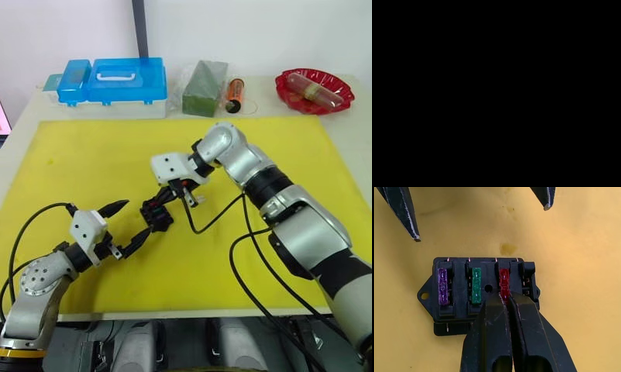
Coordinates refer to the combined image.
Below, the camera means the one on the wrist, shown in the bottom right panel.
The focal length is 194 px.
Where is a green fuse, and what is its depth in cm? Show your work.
Pixel: (477, 285)
Endpoints: (475, 267), (475, 303)
Apparent size = 303 - 267 = 36 px
Actual size: about 2.2 cm
Distance = focal length * actual size / apparent size = 194 * 2.2 / 36 = 11.9 cm
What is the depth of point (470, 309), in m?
0.12
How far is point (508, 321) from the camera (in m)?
0.07
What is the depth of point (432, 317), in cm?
13.0
